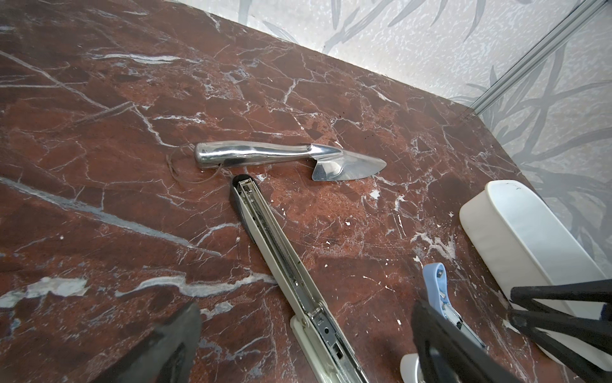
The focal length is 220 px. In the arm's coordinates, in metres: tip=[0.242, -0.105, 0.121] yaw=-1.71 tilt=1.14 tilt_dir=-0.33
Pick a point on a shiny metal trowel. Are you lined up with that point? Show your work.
Shiny metal trowel: pixel (341, 165)
Spot straight below the gripper: (251, 337)
Offset right in the picture ≈ 0.096 m
Offset up in the picture ≈ 0.193 m
Picture right, in the arm's axes = (cos(yaw), sin(yaw)) = (cos(-1.71), sin(-1.71)) = (-0.139, -0.990)
Picture up, in the arm's axes = (-sin(yaw), cos(yaw)) = (0.990, -0.139)
Move = offset right · picture right + offset up · picture up = 0.096 · (-0.139, -0.990) + 0.193 · (0.990, -0.139) = (0.178, -0.122) m
Goal = tip + move = (0.242, -0.105) + (0.178, -0.122) = (0.420, -0.227) m
Distance to move = √(0.178² + (-0.122)²) = 0.216 m
Lined up (within 0.02 m)? 0.216 ≥ 0.02, so no
